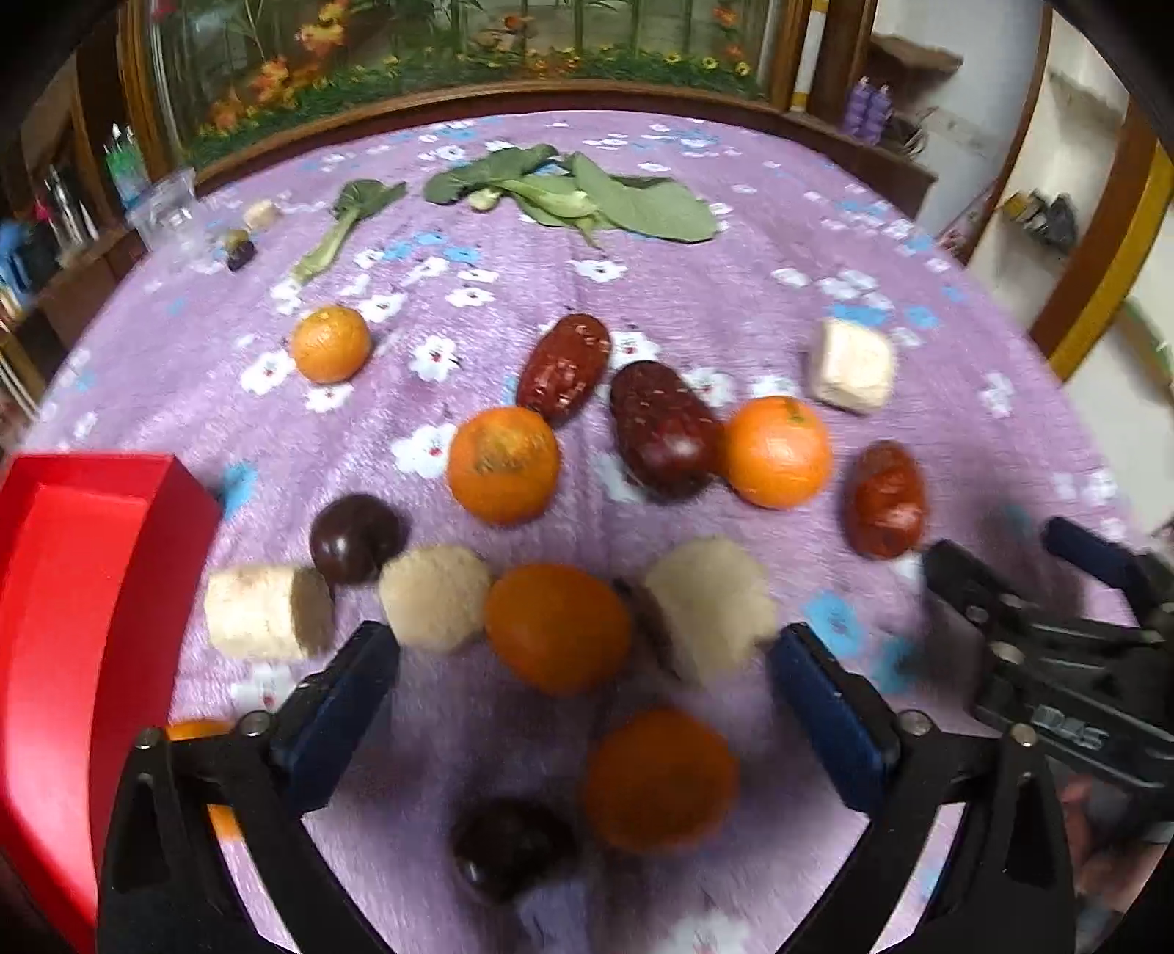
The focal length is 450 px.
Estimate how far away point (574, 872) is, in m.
0.081
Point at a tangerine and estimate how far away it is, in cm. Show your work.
Location: (556, 624)
Edge pixels: (488, 594), (624, 662)
Size in the image = sqrt((624 - 488)^2 + (662 - 594)^2) = 152 px
Physical size ≈ 3.2 cm
Depth = focal length * physical size / size in the image = 450 * 3.2 / 152 = 9.5 cm
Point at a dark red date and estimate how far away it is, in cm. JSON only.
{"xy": [564, 369], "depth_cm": 14.0}
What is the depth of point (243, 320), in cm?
18.8
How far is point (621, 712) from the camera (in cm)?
10.5
